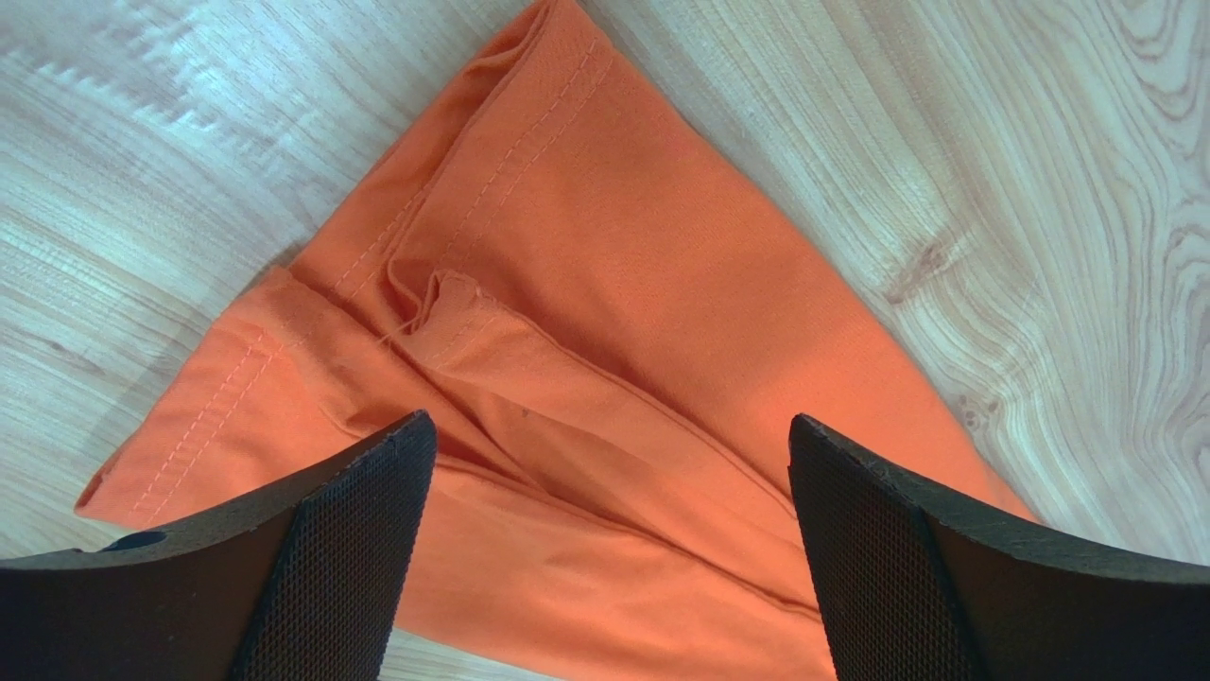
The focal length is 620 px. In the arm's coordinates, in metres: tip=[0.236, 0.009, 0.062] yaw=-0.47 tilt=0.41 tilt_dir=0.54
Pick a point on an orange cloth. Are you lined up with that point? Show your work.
Orange cloth: pixel (556, 287)
Where the gripper would land: (572, 319)
Gap right in the image ≈ -0.005 m
Gap up in the image ≈ 0.012 m
Image right, in the arm's axes = (cos(yaw), sin(yaw)) = (cos(-0.47), sin(-0.47)) = (0.892, -0.453)
Image up, in the arm's axes = (-sin(yaw), cos(yaw)) = (0.453, 0.892)
Move = gap right · image right + gap up · image up = -0.005 · (0.892, -0.453) + 0.012 · (0.453, 0.892) = (0.001, 0.013) m
New position = tip + move = (0.236, 0.009) + (0.001, 0.013) = (0.237, 0.022) m
Length of the move = √(0.001² + 0.013²) = 0.013 m
Lined up (within 0.02 m)? 0.013 < 0.02, so yes
